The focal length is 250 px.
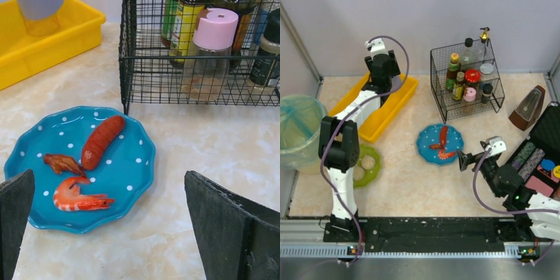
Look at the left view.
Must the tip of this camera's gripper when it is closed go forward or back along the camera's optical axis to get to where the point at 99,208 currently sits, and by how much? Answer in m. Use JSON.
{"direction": "forward", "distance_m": 0.136}

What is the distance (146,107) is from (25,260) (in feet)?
0.912

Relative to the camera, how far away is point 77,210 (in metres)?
0.286

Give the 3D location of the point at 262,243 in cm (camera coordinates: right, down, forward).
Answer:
(3.5, 3.0, 7.6)

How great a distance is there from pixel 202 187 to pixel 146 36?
0.507 m

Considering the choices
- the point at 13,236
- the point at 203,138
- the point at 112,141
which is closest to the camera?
the point at 13,236

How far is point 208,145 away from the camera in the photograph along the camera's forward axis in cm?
36.7

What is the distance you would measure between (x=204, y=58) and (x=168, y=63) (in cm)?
17.9

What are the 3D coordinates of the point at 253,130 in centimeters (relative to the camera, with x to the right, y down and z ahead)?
(16.4, -1.3, 38.5)

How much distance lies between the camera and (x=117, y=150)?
35.0 cm

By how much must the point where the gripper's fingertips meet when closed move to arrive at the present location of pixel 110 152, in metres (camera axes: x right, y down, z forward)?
(-0.023, -0.003, 0.199)

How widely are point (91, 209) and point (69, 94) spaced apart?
23.9 cm

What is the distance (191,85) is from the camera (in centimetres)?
35.7

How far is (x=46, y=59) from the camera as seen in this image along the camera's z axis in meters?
0.473

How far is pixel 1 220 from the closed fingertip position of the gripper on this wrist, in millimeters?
64

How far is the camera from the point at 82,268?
0.859 feet

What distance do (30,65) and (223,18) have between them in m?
0.341

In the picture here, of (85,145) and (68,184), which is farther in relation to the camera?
(85,145)

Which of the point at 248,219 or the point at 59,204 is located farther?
the point at 59,204

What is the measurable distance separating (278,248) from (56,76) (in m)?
0.479

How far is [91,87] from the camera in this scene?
0.455m

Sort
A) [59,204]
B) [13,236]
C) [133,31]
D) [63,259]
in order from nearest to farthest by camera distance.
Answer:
[13,236]
[63,259]
[59,204]
[133,31]

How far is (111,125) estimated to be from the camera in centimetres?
34.7

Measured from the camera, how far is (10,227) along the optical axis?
107 millimetres

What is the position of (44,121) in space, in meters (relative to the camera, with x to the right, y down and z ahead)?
(-0.144, -0.028, 0.368)

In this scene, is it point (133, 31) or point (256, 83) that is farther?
point (133, 31)

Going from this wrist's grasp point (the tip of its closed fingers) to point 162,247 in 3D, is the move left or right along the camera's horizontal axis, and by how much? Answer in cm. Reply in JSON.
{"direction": "right", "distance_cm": 4.2}
